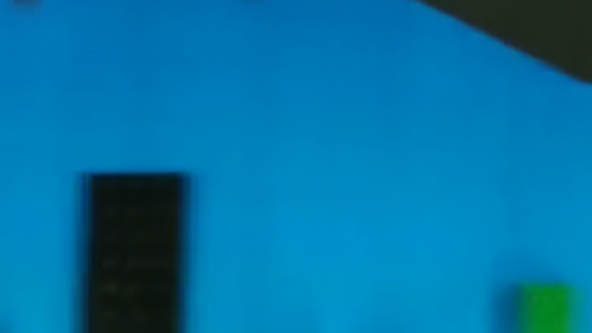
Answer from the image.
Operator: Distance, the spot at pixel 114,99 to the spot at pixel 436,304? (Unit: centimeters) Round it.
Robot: 12 cm
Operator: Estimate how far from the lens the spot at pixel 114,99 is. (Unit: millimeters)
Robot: 295 mm
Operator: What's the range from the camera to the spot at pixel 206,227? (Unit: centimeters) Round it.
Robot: 29 cm
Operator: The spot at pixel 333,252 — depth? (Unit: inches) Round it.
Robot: 12 in
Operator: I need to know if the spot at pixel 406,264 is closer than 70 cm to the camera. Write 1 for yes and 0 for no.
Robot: 1
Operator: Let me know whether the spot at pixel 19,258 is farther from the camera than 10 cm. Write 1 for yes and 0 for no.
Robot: 1
